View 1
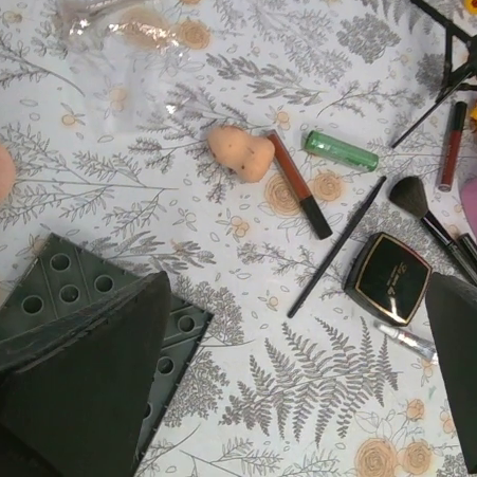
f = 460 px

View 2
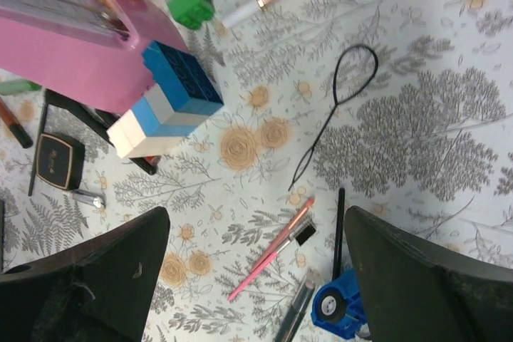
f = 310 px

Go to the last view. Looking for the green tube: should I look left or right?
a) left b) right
a)
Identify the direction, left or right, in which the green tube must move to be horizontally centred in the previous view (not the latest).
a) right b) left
b)
